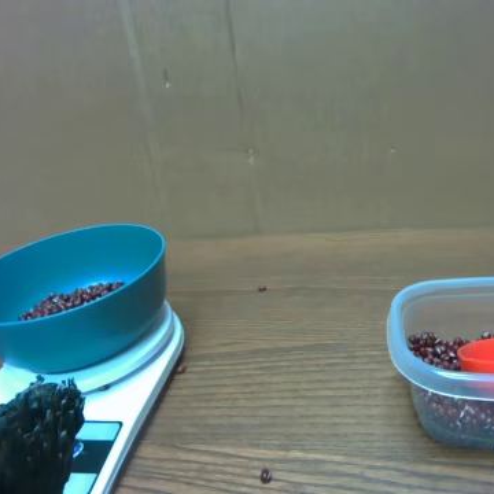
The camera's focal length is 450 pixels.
**Question:** Ignoring left-right and up-down, how far ahead of the fingers along the tool axis is the blue bowl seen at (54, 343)? Report lengths in millimeters.
**Answer:** approximately 183 mm

**Question:** What's the spacing between the jaw tips and the scale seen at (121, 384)? Report lengths in millimeters.
**Answer:** approximately 300 mm

**Question:** sideways offset the blue bowl vs gripper
Report lengths in millimeters.
**Answer:** left 175 mm

